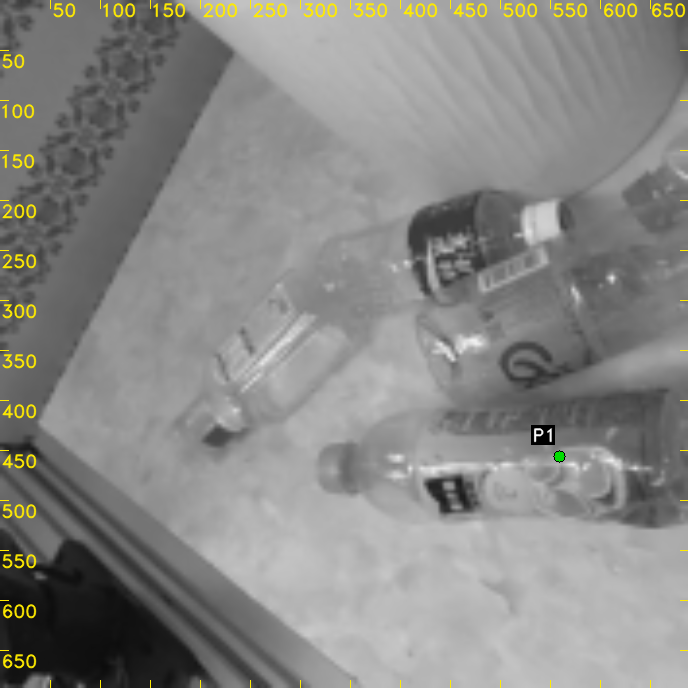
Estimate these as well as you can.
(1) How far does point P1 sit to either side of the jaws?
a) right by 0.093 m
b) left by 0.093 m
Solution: a
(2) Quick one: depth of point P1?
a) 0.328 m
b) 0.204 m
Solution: a
